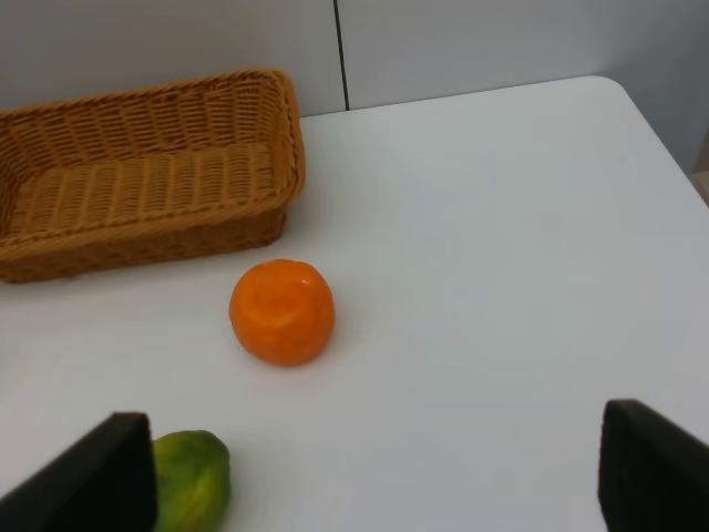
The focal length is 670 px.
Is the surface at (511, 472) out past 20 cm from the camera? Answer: Yep.
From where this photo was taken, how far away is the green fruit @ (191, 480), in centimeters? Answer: 36.3 cm.
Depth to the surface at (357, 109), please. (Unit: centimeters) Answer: 68.6 cm.
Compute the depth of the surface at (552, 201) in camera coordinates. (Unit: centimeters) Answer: 56.2 cm.
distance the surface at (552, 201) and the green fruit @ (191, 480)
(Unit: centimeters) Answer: 36.6 cm.
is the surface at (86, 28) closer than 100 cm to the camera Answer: Yep.
